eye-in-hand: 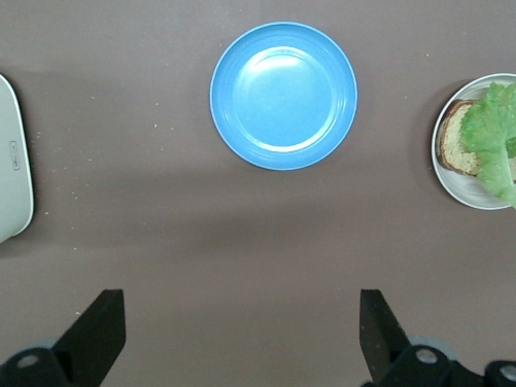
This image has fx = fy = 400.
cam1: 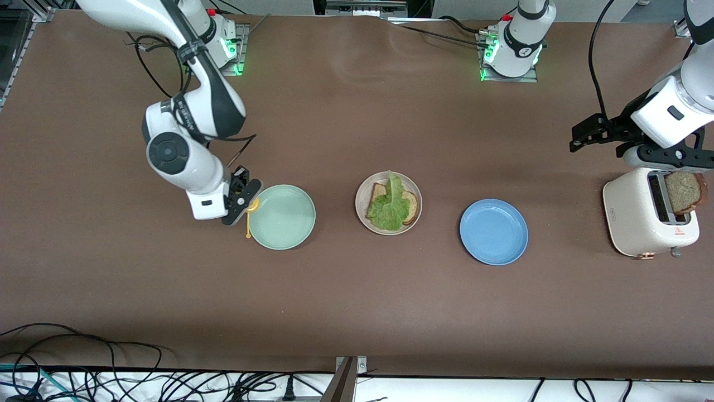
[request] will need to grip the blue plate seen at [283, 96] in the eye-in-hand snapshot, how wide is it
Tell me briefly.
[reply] About 0.201 m across.
